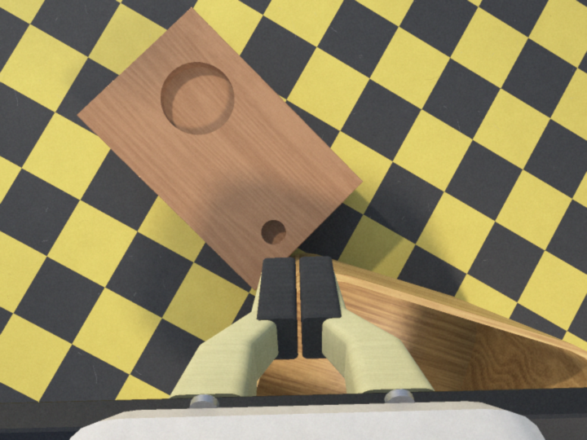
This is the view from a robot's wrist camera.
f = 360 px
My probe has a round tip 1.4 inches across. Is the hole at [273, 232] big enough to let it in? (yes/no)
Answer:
No
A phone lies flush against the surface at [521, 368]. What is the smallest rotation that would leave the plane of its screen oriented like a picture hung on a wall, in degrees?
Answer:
0
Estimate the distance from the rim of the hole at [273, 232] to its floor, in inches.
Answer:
0.4
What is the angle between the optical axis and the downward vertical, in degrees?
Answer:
4
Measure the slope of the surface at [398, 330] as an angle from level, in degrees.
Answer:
0
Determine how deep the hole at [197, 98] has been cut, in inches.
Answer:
0.3
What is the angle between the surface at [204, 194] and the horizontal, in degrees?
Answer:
0
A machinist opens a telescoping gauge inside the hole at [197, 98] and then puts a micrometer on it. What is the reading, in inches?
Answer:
2.0
